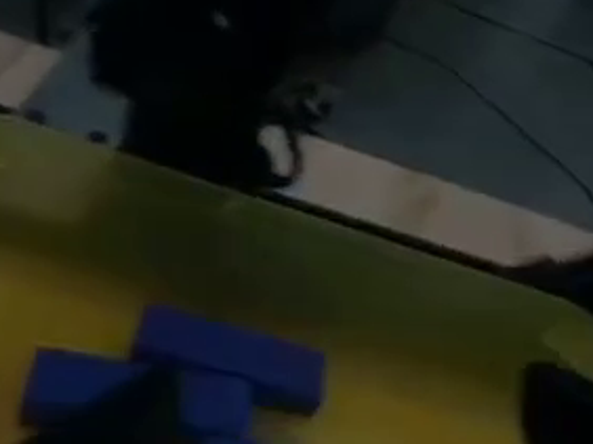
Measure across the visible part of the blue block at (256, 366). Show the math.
Physical span ≈ 7.0 cm
Edge pixels: (138, 327), (322, 388)
Span in the image = √((322 - 138)² + (388 - 327)²) = 194 px
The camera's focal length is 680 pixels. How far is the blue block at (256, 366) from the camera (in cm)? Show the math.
Depth = focal length · physical span / span in the image = 680 · 7.0 / 194 = 24.5 cm
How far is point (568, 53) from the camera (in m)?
4.135
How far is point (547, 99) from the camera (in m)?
3.384
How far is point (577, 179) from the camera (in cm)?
279.2
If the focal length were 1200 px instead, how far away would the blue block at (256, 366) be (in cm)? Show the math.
Depth = focal length · physical span / span in the image = 1200 · 7.0 / 194 = 43.3 cm
